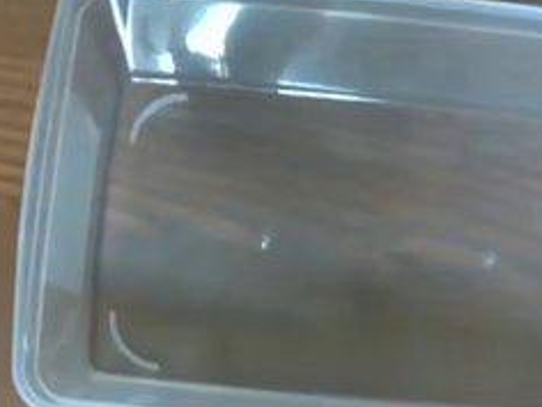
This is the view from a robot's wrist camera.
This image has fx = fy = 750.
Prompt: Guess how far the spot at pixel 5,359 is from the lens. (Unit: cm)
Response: 37.5 cm

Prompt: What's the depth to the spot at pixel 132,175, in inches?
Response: 15.7 in

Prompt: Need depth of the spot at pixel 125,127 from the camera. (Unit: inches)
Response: 15.9 in

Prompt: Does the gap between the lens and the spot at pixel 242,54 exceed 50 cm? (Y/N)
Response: N

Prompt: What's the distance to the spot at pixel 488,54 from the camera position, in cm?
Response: 35.3 cm

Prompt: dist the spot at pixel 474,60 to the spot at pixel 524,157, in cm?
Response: 7.9 cm

